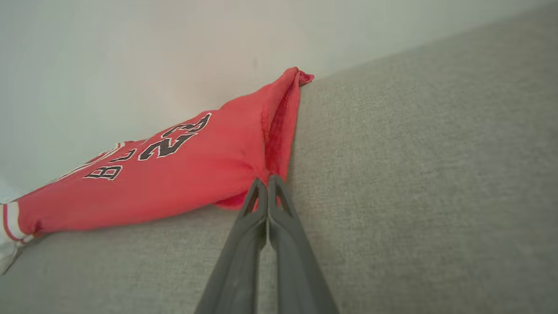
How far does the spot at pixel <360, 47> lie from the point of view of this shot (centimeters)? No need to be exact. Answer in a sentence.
In this image, the depth of the spot at pixel <360, 47> is roughly 38cm.
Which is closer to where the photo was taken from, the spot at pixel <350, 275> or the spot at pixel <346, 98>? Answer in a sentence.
Of the spot at pixel <350, 275> and the spot at pixel <346, 98>, the shallower in depth is the spot at pixel <350, 275>.
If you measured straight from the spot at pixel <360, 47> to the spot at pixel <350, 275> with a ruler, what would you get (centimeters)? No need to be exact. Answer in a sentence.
A straight line from the spot at pixel <360, 47> to the spot at pixel <350, 275> would be 38cm long.
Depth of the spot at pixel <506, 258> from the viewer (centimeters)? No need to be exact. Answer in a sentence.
The estimated depth of the spot at pixel <506, 258> from the camera is 7cm.
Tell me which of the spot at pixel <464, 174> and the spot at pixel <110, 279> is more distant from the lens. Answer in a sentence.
Of the pair the spot at pixel <464, 174> and the spot at pixel <110, 279>, the one farther out is the spot at pixel <110, 279>.
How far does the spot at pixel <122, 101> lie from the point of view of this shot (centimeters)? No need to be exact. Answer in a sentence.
The camera is separated from the spot at pixel <122, 101> by 50cm.
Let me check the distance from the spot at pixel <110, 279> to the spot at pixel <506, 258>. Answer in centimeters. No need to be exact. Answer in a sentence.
A string stretched from the spot at pixel <110, 279> to the spot at pixel <506, 258> would measure 20cm.
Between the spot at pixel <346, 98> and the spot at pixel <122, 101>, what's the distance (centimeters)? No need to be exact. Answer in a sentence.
Taking depth into account, the spot at pixel <346, 98> and the spot at pixel <122, 101> are 51cm apart.
